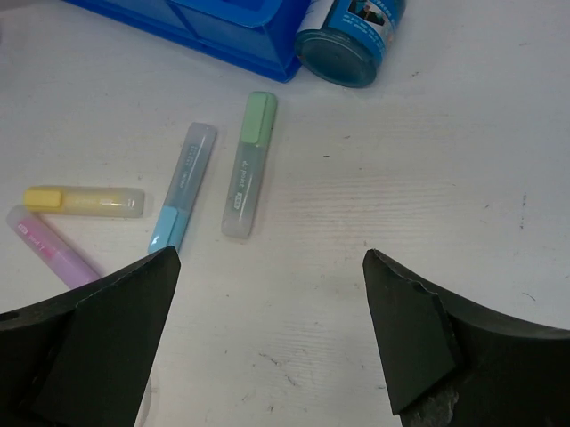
how far left-right is the green highlighter relative to the hand
In inches, please. Format: JSON Count right as positive.
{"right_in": -0.9}
Along the direction of approach, how far does the green highlighter lie ahead of the tips in inches? Format: JSON
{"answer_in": 4.8}
